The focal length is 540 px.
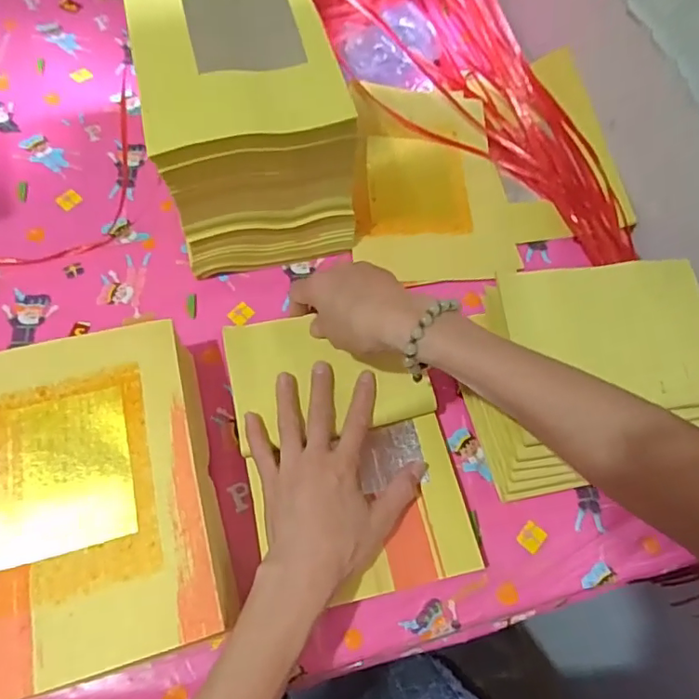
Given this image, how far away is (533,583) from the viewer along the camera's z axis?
0.421 meters

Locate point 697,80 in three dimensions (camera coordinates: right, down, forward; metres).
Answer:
(0.312, -0.241, 0.485)

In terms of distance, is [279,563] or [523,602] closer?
[279,563]

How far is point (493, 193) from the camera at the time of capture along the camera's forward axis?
577 millimetres

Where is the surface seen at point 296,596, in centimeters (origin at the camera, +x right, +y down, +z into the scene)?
(-3.4, 15.5, 34.0)

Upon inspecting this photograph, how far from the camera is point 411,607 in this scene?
0.403 meters

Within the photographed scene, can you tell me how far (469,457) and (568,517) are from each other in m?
0.089

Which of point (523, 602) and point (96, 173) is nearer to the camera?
point (523, 602)

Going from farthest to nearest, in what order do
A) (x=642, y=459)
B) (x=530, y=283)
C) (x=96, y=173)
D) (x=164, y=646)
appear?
(x=96, y=173)
(x=530, y=283)
(x=164, y=646)
(x=642, y=459)

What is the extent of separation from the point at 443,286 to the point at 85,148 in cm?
40.3

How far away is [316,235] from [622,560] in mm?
375

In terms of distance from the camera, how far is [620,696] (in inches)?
32.56

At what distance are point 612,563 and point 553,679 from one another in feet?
2.248

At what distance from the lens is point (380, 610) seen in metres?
0.402

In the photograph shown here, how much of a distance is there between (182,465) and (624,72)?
1.827 ft

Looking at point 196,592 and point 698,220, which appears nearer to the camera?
point 196,592

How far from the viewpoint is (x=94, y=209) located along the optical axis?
0.538 meters

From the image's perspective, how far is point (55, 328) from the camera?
0.483 metres

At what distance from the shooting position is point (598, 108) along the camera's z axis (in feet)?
1.926

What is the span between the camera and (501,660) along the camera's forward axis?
1.057m

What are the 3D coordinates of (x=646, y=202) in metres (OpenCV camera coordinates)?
(0.302, -0.150, 0.550)

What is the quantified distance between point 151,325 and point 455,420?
10.36 inches

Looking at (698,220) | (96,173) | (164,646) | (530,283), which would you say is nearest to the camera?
(164,646)
